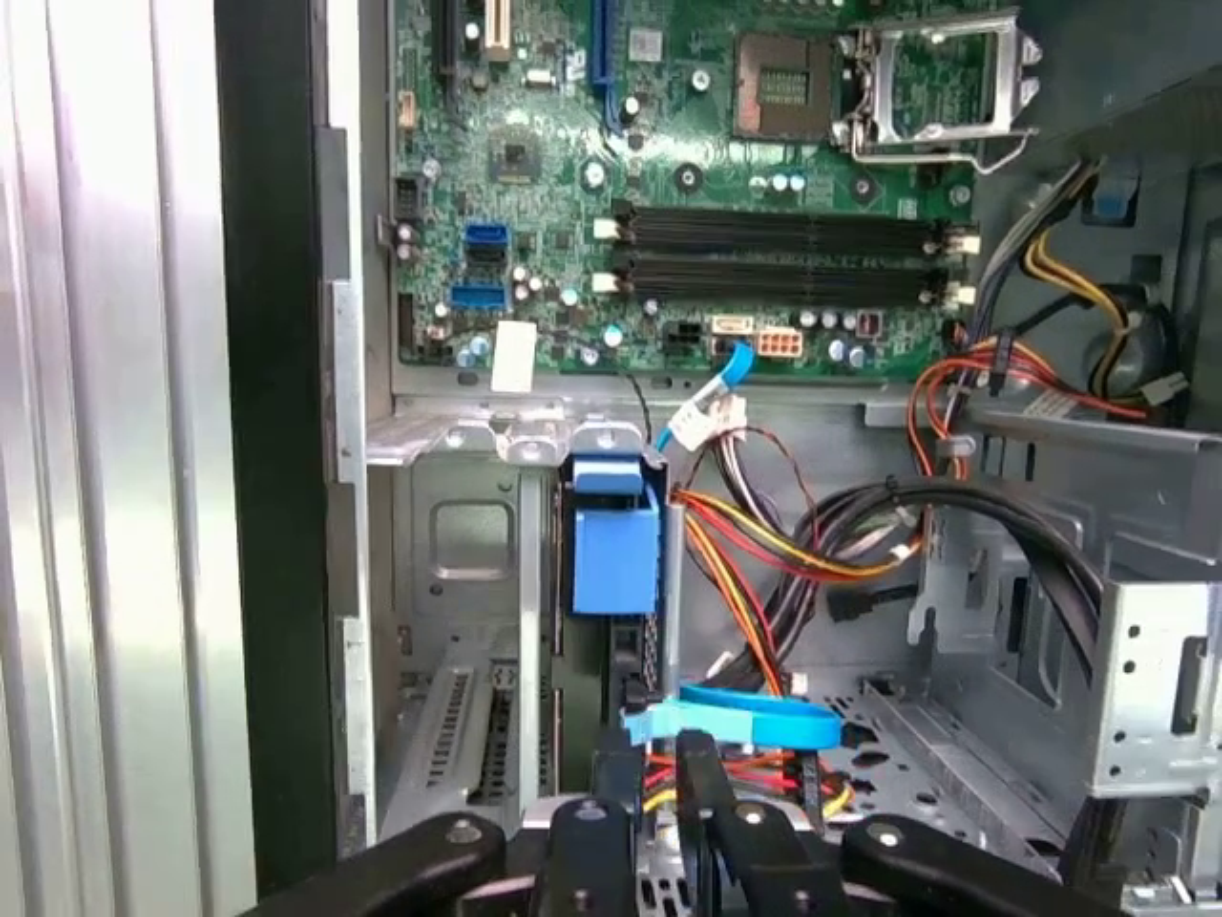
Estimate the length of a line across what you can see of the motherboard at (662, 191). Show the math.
Real span ≈ 24.1 cm
Opposite edges: (396, 191), (972, 191)
Apparent span = 972 − 396 = 576 px
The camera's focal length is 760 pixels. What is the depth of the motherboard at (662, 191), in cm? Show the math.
Depth = focal length × real span / apparent span = 760 × 24.1 / 576 = 31.8 cm
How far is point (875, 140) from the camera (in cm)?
31.0
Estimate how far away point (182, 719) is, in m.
0.347
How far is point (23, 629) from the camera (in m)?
0.333
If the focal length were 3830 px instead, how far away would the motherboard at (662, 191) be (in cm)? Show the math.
Depth = focal length × real span / apparent span = 3830 × 24.1 / 576 = 160.2 cm
